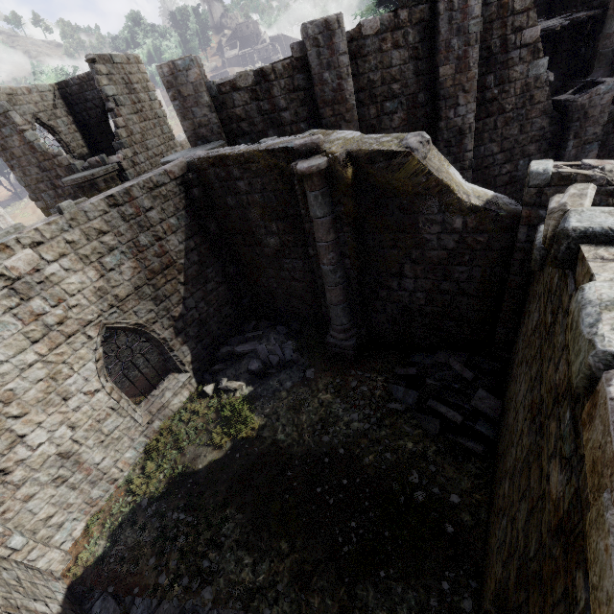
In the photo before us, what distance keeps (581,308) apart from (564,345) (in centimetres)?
93

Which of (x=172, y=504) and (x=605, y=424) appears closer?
(x=605, y=424)

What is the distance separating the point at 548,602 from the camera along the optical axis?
210 centimetres

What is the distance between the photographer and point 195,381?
35.4 ft

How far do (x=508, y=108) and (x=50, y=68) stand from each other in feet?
195

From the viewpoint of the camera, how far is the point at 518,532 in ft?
10.8

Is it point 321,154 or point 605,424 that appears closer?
point 605,424

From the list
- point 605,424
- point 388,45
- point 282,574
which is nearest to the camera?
point 605,424

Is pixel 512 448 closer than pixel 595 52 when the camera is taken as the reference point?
Yes

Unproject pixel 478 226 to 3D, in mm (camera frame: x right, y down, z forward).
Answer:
(3648, -1706, 6539)

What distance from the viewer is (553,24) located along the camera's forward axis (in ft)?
47.3

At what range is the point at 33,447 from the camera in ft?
22.9

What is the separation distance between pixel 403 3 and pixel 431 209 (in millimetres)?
8281

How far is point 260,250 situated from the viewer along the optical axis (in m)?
10.0

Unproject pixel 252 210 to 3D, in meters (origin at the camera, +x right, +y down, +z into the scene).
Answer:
(-1.62, -2.88, 9.18)

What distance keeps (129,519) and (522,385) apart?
9.66 meters

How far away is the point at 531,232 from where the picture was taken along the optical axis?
19.2 feet

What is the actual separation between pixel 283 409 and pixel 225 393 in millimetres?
2214

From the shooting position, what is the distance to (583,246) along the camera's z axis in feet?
8.14

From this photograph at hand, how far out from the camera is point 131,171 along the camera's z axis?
1512 cm

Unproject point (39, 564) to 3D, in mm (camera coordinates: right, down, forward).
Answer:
(-6184, 5962, 7105)

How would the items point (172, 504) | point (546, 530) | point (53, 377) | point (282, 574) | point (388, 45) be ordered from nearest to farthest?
point (546, 530)
point (282, 574)
point (53, 377)
point (172, 504)
point (388, 45)

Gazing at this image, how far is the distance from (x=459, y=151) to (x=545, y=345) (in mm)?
11326
